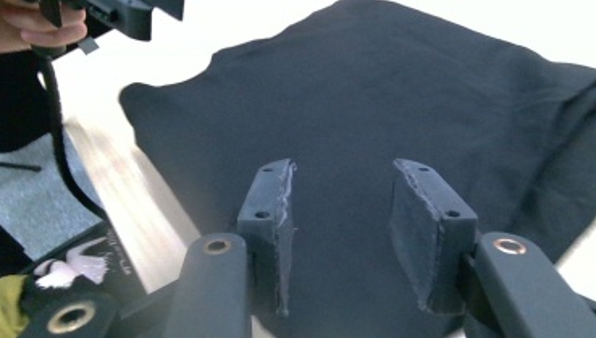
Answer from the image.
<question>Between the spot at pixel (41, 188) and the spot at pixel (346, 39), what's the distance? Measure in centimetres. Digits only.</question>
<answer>142.8</answer>
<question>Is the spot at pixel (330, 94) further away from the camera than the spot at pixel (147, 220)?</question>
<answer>yep</answer>
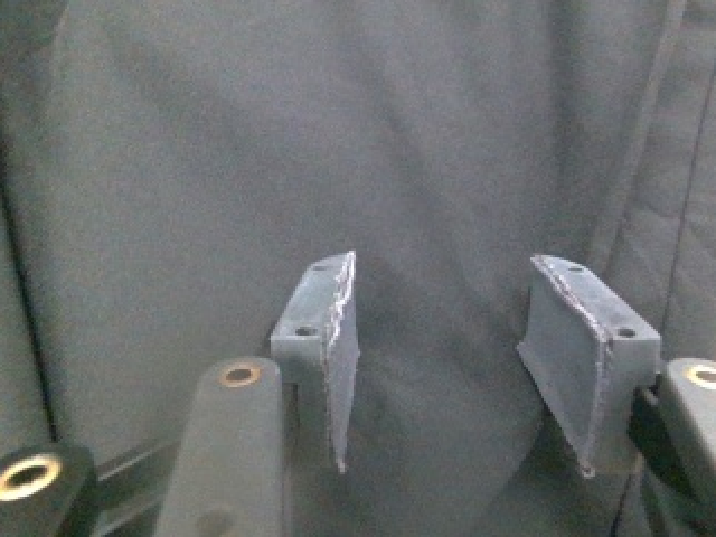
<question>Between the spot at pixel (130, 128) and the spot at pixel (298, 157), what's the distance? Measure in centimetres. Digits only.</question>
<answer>5.6</answer>
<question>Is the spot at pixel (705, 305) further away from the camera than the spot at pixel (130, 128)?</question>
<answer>nope</answer>
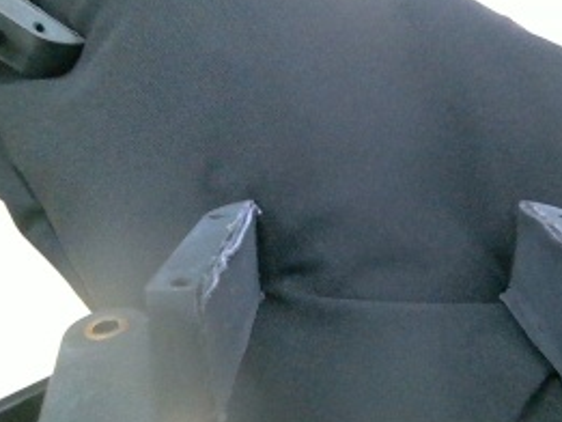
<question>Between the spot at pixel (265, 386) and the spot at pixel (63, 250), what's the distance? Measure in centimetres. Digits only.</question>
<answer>8.1</answer>
